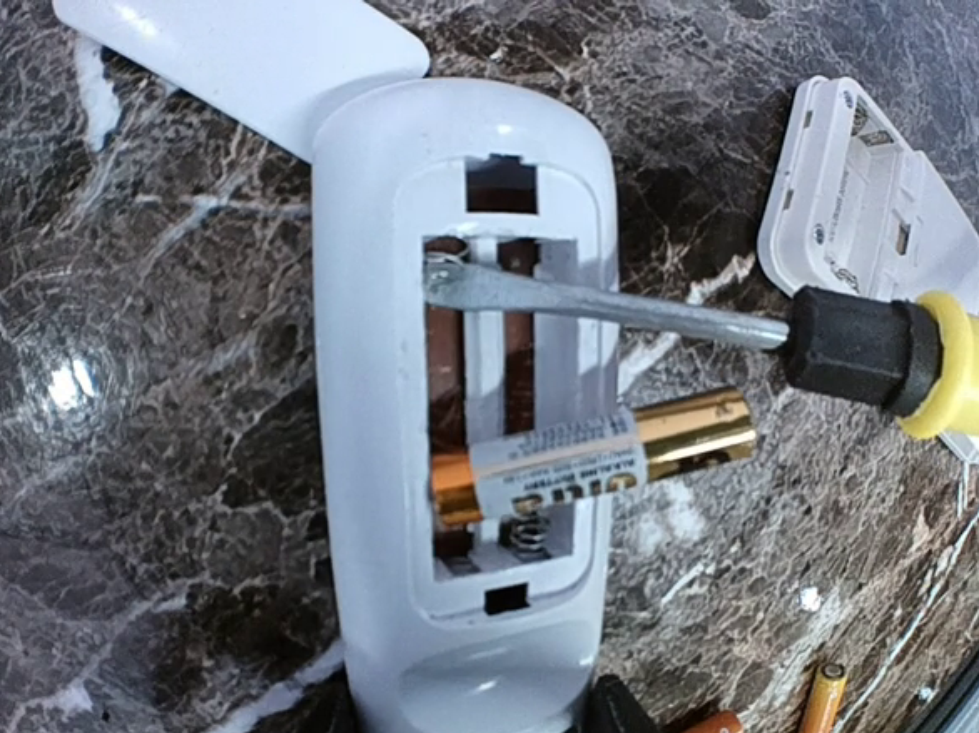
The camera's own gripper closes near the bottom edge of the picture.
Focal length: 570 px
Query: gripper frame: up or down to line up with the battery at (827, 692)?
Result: It's down in the gripper's frame.
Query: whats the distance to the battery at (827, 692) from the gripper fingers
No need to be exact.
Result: Around 5 inches, I'd say.
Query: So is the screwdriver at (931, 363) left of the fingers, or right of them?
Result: It's right for the screwdriver at (931, 363).
